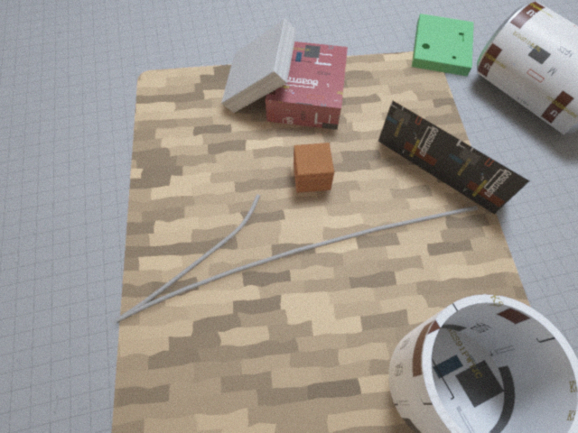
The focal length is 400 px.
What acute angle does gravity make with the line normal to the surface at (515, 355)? 89 degrees.
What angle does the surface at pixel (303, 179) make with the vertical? 0 degrees.
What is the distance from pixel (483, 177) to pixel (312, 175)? 138 millimetres.
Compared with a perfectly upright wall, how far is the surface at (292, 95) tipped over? 90 degrees.
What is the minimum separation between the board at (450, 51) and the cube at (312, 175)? 152 millimetres.
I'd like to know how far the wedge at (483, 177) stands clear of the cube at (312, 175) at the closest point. 55 millimetres.
